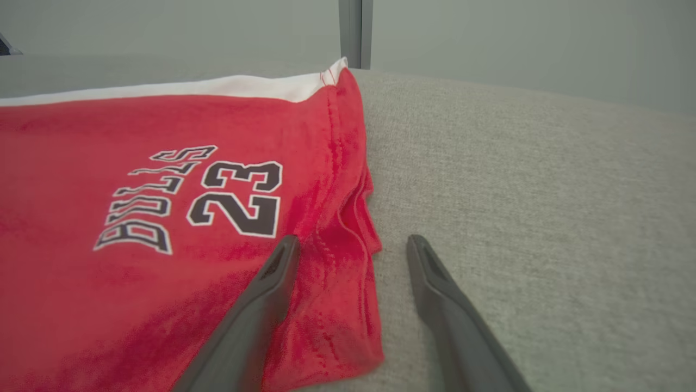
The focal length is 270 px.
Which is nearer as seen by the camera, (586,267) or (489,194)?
(586,267)

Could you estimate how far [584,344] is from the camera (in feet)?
0.251

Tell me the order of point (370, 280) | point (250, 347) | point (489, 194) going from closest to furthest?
point (250, 347) < point (370, 280) < point (489, 194)

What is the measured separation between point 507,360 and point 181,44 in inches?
30.44

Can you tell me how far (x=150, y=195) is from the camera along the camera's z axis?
0.099 m

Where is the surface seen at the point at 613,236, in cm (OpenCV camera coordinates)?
(10.5, 0.7, 10.1)

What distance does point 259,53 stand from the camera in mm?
543

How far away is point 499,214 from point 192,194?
12.0cm

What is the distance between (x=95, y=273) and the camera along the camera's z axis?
0.262ft

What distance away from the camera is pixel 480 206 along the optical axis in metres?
0.110

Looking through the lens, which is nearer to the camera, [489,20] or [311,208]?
[311,208]

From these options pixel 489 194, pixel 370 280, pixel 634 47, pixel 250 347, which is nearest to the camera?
pixel 250 347

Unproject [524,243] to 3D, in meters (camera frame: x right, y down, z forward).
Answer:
(0.066, 0.010, 0.098)

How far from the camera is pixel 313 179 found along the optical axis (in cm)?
11.0

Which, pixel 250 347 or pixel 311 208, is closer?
pixel 250 347

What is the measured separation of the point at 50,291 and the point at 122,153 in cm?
6.5

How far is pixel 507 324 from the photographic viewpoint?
80 millimetres

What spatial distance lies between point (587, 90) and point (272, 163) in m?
0.543

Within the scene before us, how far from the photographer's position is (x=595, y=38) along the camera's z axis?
0.363 metres

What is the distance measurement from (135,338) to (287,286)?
4.2cm

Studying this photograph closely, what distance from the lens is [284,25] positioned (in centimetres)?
49.4

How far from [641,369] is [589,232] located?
50 mm

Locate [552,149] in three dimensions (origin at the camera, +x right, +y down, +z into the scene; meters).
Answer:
(0.108, -0.036, 0.138)
